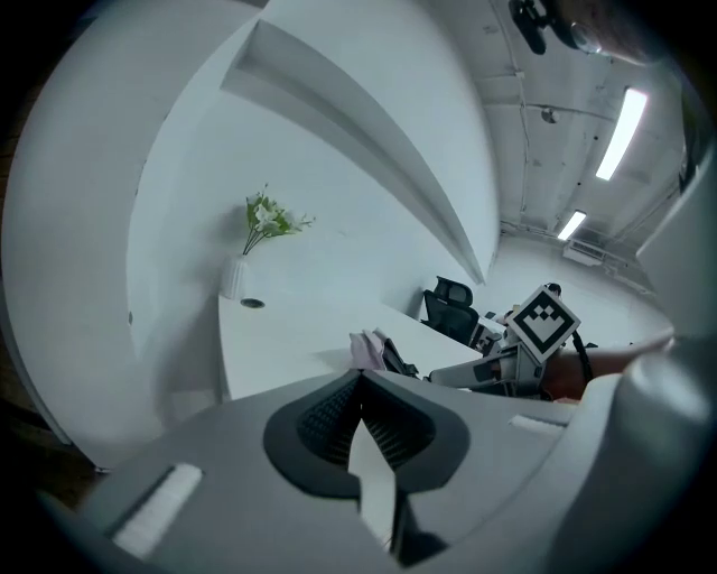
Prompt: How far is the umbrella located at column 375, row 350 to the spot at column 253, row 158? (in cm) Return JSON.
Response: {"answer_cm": 57.3}

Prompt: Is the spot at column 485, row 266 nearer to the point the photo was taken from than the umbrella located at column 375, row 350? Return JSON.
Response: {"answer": false}

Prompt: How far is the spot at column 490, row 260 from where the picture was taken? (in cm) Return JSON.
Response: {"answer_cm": 318.6}

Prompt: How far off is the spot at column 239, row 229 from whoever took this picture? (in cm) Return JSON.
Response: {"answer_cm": 40.8}

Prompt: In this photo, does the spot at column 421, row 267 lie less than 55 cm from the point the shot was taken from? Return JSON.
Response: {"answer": false}

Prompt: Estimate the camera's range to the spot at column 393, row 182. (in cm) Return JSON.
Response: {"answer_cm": 75.1}

